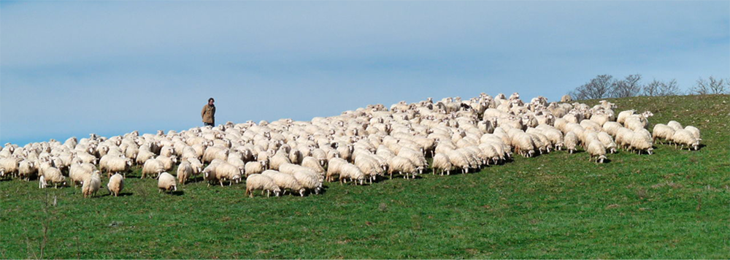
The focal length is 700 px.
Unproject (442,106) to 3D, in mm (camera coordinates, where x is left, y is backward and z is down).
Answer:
(-4936, -44906, -1474)

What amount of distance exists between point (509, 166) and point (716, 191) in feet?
30.3

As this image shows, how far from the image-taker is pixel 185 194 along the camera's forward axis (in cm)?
2630

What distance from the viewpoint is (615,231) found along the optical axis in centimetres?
1912

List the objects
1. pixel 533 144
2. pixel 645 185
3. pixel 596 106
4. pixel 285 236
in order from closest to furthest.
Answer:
pixel 285 236 → pixel 645 185 → pixel 533 144 → pixel 596 106

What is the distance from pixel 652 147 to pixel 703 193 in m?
9.78

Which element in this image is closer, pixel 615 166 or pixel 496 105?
pixel 615 166

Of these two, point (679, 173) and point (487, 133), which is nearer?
point (679, 173)

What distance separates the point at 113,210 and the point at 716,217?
743 inches

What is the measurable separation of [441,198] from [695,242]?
31.3ft

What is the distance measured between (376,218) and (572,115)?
19.7 meters

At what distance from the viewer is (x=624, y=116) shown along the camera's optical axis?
124 feet

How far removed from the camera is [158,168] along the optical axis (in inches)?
1168

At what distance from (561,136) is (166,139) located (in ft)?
67.4

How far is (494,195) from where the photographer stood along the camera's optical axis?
25359 mm

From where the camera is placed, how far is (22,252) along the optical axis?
17.6 meters

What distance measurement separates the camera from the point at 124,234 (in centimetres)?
1956

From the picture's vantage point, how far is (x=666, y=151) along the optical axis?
31422 millimetres

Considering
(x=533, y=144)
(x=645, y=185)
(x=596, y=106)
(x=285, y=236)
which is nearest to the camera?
(x=285, y=236)

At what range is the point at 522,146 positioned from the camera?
108 feet

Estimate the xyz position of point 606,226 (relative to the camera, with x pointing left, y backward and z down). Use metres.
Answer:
(-6.78, -19.69, 2.72)

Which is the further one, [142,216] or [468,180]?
[468,180]

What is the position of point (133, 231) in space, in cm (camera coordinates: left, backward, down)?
(665, -2017, 291)
